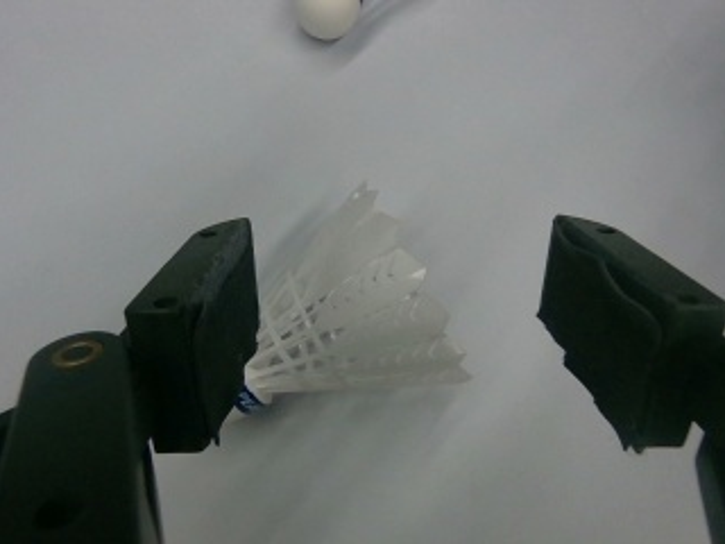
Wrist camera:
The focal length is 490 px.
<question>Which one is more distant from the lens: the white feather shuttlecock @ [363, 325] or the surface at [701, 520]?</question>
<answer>The surface at [701, 520].</answer>
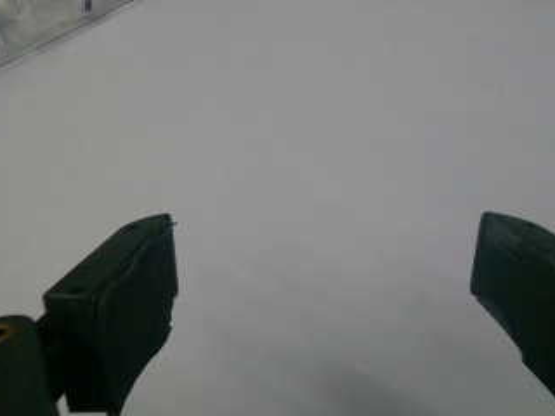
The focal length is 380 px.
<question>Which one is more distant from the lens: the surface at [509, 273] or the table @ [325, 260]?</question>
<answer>The table @ [325, 260].</answer>
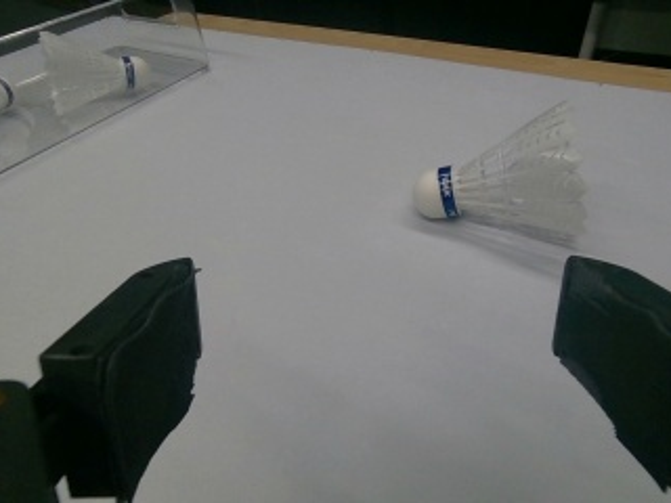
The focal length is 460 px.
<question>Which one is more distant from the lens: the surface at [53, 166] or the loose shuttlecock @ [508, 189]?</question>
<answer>The surface at [53, 166].</answer>
